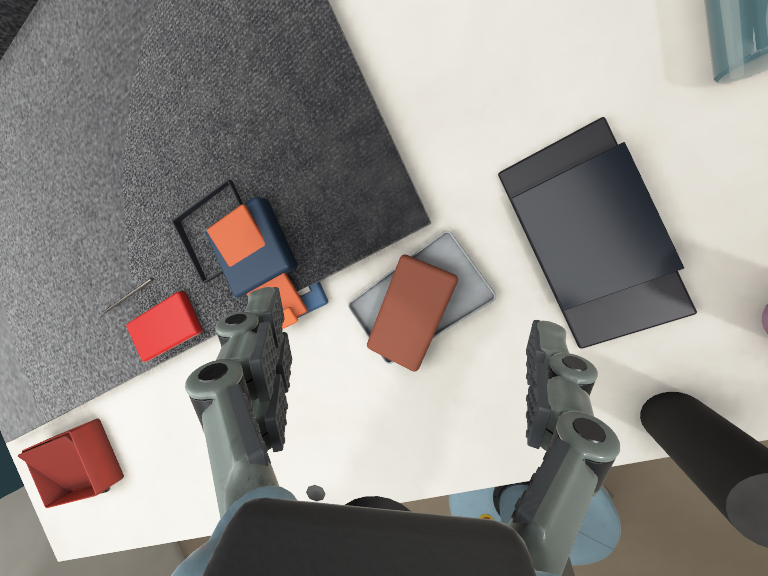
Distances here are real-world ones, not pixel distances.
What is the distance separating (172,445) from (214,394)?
820 millimetres

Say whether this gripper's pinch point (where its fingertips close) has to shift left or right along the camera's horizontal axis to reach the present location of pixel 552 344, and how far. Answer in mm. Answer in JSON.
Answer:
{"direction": "right", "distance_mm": 58}

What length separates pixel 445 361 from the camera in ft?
1.48

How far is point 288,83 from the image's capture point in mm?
449

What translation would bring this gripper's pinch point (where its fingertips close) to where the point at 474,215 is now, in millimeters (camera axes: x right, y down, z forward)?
(118, -123, 266)

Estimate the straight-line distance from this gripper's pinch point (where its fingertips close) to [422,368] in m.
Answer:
0.34

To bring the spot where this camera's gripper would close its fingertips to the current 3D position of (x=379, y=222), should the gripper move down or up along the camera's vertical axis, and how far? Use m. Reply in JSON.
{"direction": "up", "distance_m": 0.119}

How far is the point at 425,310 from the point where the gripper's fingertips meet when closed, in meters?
0.28

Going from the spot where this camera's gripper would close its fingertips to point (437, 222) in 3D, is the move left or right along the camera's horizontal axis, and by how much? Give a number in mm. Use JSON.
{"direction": "right", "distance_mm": 69}

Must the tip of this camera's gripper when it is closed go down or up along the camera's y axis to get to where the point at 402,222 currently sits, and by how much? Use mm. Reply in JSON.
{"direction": "up", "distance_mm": 116}

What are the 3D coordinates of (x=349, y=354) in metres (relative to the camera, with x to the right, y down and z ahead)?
(-0.059, 0.115, 0.501)

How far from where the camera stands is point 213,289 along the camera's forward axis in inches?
21.67

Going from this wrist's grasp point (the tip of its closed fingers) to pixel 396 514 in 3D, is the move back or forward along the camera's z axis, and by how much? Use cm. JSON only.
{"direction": "back", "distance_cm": 11.3}

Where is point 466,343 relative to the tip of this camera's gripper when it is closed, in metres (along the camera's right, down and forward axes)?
(0.115, 0.062, 0.293)

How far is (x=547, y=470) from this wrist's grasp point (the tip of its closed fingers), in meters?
0.08

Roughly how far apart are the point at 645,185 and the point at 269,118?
52.4 cm

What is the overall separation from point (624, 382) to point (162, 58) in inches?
35.30

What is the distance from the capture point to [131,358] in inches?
25.64

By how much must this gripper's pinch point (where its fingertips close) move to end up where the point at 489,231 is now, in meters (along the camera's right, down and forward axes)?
(0.138, -0.100, 0.263)

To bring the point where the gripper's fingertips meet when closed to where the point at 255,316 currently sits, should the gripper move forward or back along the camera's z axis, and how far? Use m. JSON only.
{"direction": "back", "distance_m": 0.029}
